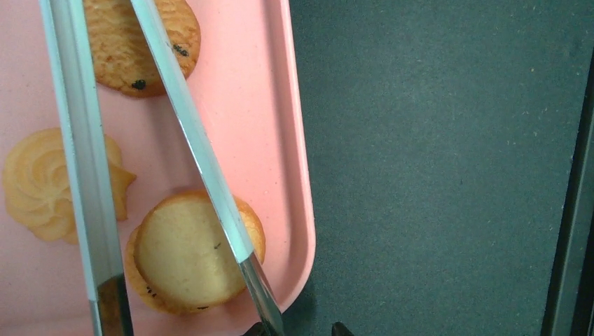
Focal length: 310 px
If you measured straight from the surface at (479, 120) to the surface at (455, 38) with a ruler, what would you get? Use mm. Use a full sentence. The surface at (455, 38) lies at a distance from the surface at (479, 120) of about 33 mm.
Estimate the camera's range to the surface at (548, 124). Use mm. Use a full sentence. The depth of the surface at (548, 124) is 123 mm.
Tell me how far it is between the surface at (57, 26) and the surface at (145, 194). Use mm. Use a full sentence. The distance separating the surface at (57, 26) and the surface at (145, 194) is roughly 57 mm.
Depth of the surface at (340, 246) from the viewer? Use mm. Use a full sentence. Seen from the camera, the surface at (340, 246) lies at a depth of 121 mm.
